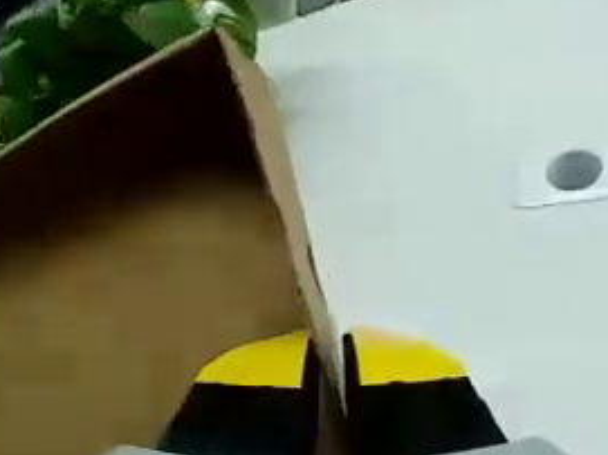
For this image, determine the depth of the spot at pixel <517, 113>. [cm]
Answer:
36.2cm.
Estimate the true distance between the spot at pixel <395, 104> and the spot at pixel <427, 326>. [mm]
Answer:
277mm.
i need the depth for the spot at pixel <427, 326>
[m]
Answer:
0.271m.
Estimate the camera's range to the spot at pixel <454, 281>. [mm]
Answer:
283mm.
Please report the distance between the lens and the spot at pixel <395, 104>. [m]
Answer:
0.473m.
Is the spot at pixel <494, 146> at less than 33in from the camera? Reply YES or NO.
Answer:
YES.
